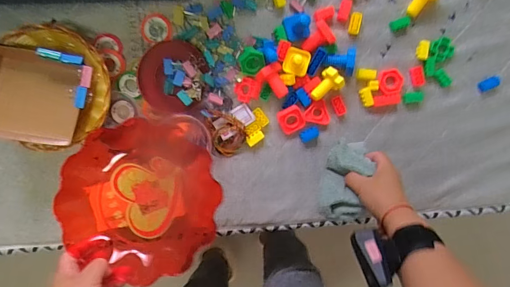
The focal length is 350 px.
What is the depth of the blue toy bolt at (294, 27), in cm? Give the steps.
Endpoints: (296, 13), (296, 41)
Real size ≈ 4.8 cm
Size in the image = 41 − 13 = 28 px
Depth = focal length × real size ÷ size in the image = 350 × 4.8 ÷ 28 = 60.0 cm
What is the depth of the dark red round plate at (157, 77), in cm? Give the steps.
Endpoints: (172, 39), (172, 113)
Real size ≈ 12.2 cm
Size in the image = 113 − 39 = 74 px
Depth = focal length × real size ÷ size in the image = 350 × 12.2 ÷ 74 = 57.7 cm
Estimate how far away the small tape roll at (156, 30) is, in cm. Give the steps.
Endpoints: (140, 28), (173, 28)
Real size ≈ 5.6 cm
Size in the image = 173 − 140 = 33 px
Depth = focal length × real size ÷ size in the image = 350 × 5.6 ÷ 33 = 59.4 cm
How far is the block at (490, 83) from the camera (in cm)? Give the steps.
Endpoints: (477, 88), (500, 79)
Real size ≈ 4.4 cm
Size in the image = √((500 − 477)² + (88 − 79)²) = 25 px
Depth = focal length × real size ÷ size in the image = 350 × 4.4 ÷ 25 = 61.6 cm
